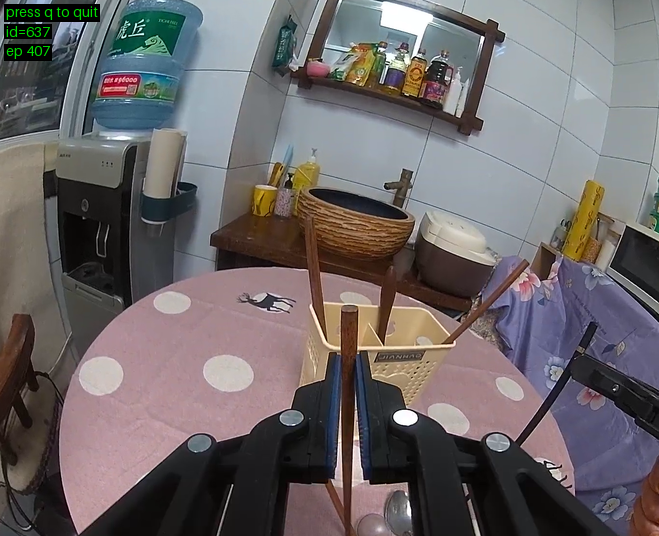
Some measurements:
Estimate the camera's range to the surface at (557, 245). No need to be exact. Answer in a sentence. By my estimate, the surface at (557, 245) is 107 centimetres from the camera.
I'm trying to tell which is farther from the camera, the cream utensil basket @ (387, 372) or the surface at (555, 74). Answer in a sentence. Of the cream utensil basket @ (387, 372) and the surface at (555, 74), the more remote from the camera is the surface at (555, 74).
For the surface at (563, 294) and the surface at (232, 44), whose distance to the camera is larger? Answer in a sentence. Of the surface at (563, 294) and the surface at (232, 44), the one sitting further away is the surface at (563, 294).
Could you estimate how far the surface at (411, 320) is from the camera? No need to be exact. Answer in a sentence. The camera is separated from the surface at (411, 320) by 33 centimetres.
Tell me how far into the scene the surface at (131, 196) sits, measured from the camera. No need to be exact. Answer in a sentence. The surface at (131, 196) appears at a camera distance of 60 centimetres.
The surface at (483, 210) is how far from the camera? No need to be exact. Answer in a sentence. The surface at (483, 210) lies at roughly 114 centimetres from the camera.
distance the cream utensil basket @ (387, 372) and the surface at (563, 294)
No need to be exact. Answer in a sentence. The Euclidean distance from the cream utensil basket @ (387, 372) to the surface at (563, 294) measures 108 centimetres.
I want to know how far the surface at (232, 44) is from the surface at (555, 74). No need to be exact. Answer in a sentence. The estimated distance from the surface at (555, 74) to the surface at (232, 44) is 133 centimetres.
